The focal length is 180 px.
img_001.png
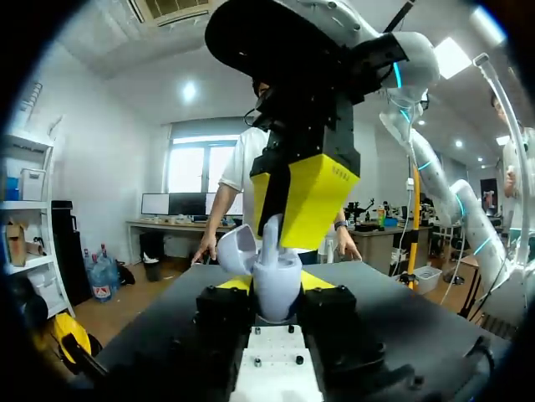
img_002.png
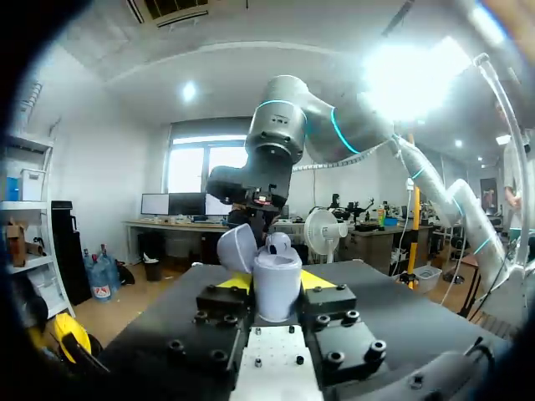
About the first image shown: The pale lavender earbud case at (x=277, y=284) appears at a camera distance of 0.08 m.
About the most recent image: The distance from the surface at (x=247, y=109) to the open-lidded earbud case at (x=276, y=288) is 3.00 m.
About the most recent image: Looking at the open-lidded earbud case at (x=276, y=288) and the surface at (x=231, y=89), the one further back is the surface at (x=231, y=89).
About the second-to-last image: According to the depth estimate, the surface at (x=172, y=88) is 1.75 m from the camera.
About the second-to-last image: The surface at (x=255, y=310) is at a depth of 0.08 m.
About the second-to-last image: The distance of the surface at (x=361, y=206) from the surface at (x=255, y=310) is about 3.05 m.
